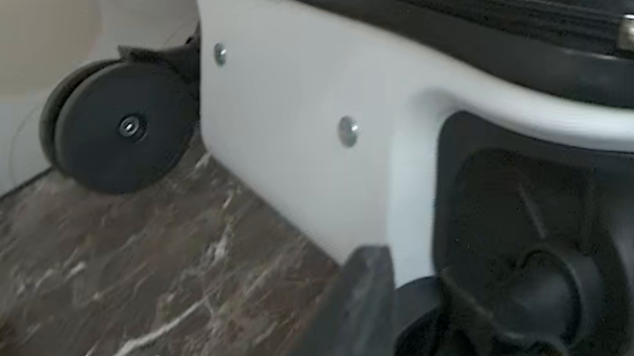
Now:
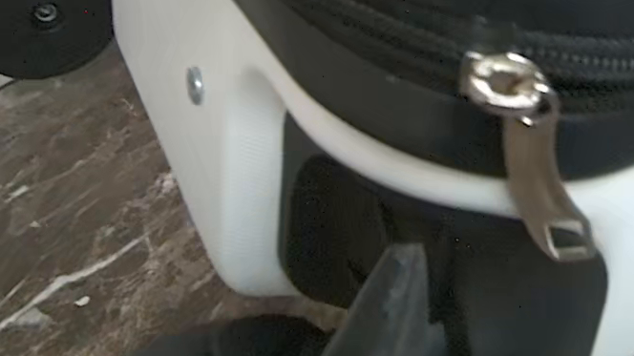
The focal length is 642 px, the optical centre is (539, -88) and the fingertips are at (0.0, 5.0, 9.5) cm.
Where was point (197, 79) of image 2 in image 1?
[352, 125]
